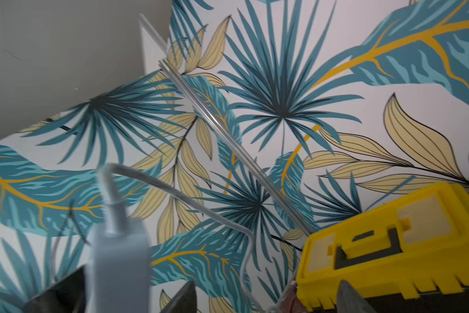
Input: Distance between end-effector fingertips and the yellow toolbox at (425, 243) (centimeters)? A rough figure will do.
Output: 33cm
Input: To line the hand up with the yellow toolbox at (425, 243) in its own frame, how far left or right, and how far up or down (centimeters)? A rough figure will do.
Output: 25cm to the right, 14cm down
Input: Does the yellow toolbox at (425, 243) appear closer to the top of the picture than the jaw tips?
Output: yes
